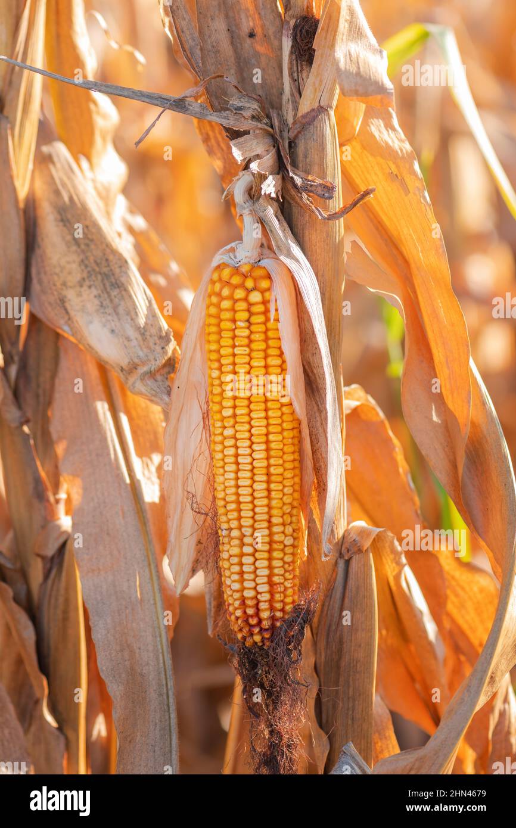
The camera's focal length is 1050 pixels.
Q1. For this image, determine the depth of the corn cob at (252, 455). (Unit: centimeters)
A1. 49.2 centimeters.

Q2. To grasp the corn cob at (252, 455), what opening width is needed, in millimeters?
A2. 41 millimeters.

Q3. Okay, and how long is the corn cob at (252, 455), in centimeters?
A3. 17.8 centimeters.

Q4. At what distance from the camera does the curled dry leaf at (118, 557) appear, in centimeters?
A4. 57.1 centimeters.

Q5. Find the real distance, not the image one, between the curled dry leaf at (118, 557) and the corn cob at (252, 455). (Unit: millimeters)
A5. 123 millimeters.

